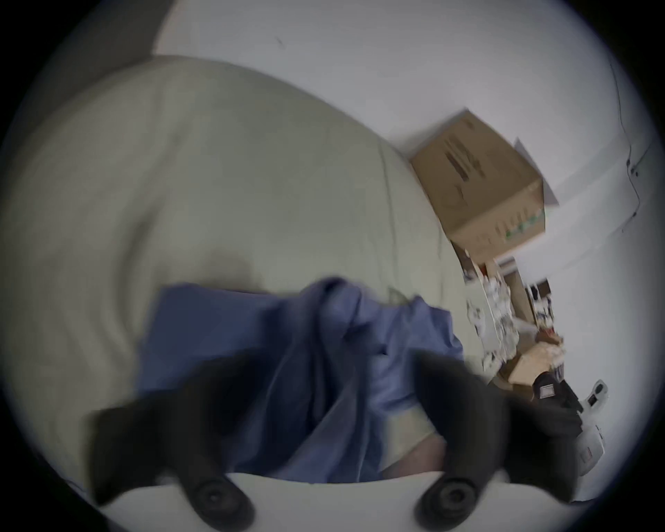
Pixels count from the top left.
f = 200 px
Does the spot at pixel 465,208 or the spot at pixel 373,219 sit farther from the camera? The spot at pixel 465,208.
Which one is closer to the lens, the spot at pixel 229,112 or the spot at pixel 408,171, in this image? The spot at pixel 229,112.
What is the distance between the camera and the spot at pixel 351,275? 29.4 cm.
